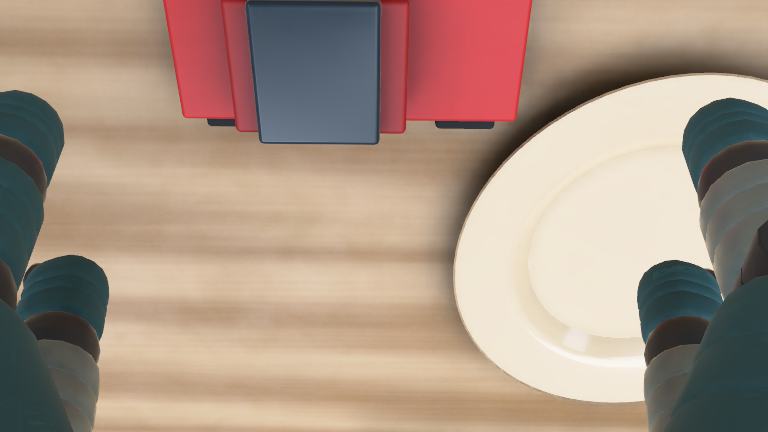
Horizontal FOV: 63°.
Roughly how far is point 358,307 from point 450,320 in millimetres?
53

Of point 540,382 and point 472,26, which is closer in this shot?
point 472,26

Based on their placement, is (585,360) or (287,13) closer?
(287,13)

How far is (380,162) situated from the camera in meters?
0.30

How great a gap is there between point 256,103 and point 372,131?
0.04 meters

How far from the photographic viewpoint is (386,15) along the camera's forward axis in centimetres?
21.5

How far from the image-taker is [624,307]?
1.127 ft

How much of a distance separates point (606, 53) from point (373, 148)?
0.367ft

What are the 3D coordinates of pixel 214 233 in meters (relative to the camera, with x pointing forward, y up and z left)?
(0.323, -0.009, 0.087)

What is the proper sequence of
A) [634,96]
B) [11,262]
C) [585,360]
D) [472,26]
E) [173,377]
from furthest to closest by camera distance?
[173,377] → [585,360] → [634,96] → [472,26] → [11,262]

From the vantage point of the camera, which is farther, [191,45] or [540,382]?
[540,382]

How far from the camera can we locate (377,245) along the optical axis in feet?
1.07

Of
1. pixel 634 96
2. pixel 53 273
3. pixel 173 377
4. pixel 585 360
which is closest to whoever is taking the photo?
pixel 53 273

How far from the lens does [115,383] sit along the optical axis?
381mm

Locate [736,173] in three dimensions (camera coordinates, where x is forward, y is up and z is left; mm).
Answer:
(92, 6, -52)

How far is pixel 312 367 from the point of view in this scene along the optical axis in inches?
14.73

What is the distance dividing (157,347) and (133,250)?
0.228 ft

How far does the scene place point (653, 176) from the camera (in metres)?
0.30

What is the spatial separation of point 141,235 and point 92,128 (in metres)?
0.06

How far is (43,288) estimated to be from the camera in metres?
0.12

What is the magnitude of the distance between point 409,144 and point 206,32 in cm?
10.4

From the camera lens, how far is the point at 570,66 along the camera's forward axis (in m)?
0.28

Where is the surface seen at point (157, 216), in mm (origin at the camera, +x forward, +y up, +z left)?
(317, 0, 115)
